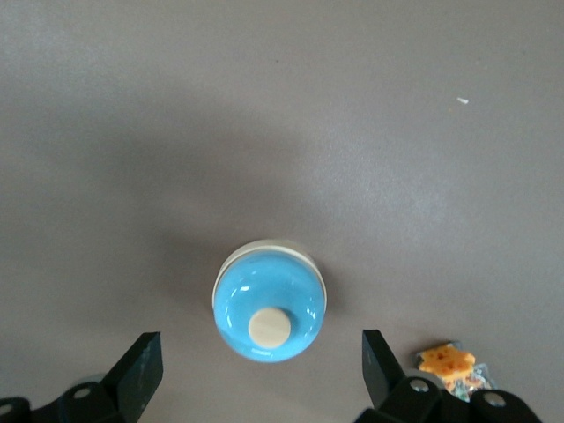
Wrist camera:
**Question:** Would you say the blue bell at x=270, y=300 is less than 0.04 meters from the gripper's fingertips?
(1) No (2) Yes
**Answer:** (2)

